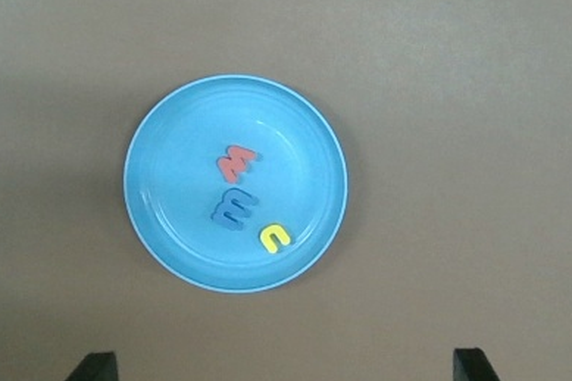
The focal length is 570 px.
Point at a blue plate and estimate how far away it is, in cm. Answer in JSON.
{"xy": [236, 181], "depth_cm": 52.0}
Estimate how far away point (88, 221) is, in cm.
53.1
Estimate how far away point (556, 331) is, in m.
0.557
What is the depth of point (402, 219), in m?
0.538
